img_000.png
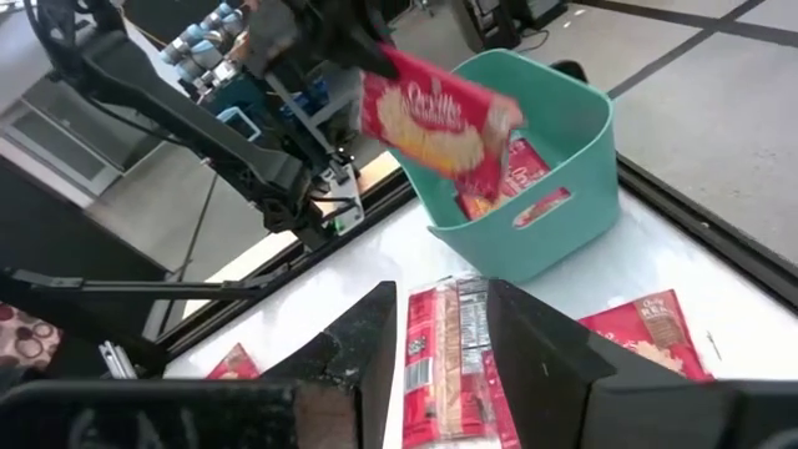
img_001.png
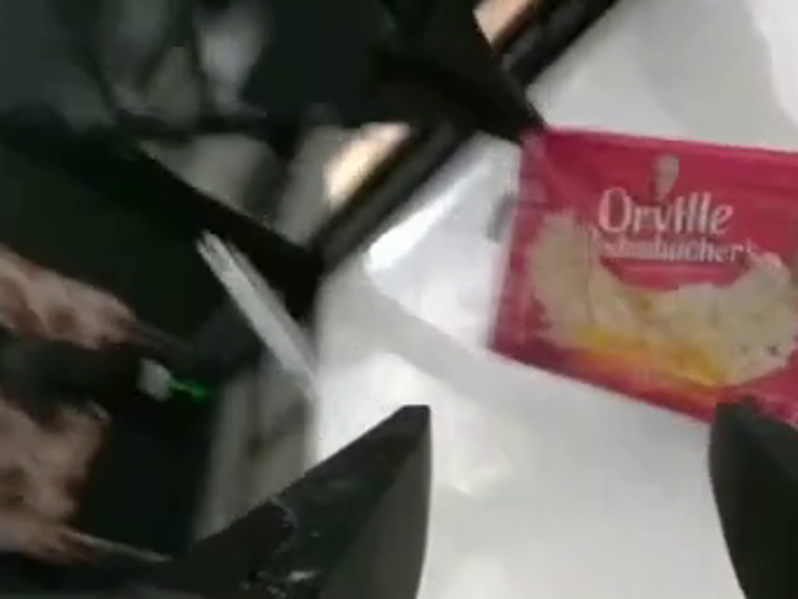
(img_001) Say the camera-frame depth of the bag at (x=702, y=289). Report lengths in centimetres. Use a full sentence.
The bag at (x=702, y=289) has a depth from the camera of 27.6 centimeters.
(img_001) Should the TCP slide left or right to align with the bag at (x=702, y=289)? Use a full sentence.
With the gripper as reference, the bag at (x=702, y=289) sits to the right.
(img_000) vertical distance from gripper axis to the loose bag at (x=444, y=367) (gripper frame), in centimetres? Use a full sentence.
Measured in the wrist cam image, the loose bag at (x=444, y=367)'s vertical distance from the end effector's aim line is 19.6 centimeters down.
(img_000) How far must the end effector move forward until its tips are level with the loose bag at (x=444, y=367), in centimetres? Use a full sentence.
Along the tool axis, the loose bag at (x=444, y=367) sits beyond the tool tip by 20.7 centimeters.
